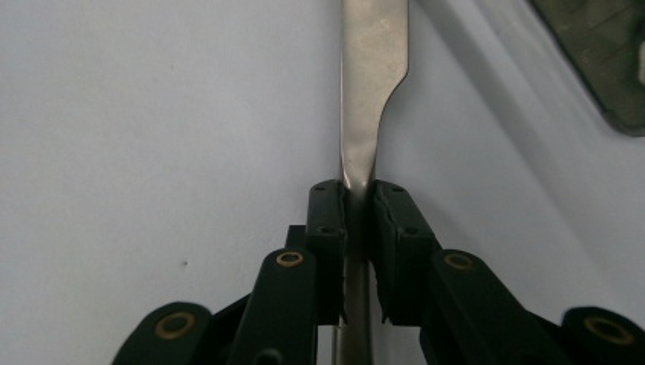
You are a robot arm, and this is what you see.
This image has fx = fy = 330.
Prompt: From the spot at pixel (627, 300), how far is the spot at pixel (34, 20) (centimetres)? A rough figure will do. Return JSON.
Response: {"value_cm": 22}

Prompt: The spot at pixel (76, 161) vs the spot at pixel (294, 282): is the first one nearer the camera? Return JSON.
Response: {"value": false}

Prompt: If I'm looking through this camera, how far away is the spot at pixel (475, 198) (centimetres)? A rough figure will do. Return JSON.
Response: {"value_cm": 11}

Prompt: How much distance lies between the spot at pixel (242, 225) and the spot at pixel (475, 198), point to point (centimetres)? A rough figure will do. Return JSON.
Response: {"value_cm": 8}

Prompt: is the camera less than 5 centimeters away from the spot at pixel (34, 20)
Return JSON.
Response: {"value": false}

Prompt: How far does the spot at pixel (242, 225) lie from the point of view of this shot (centimetres)? A rough figure will do. Return JSON.
Response: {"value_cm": 11}

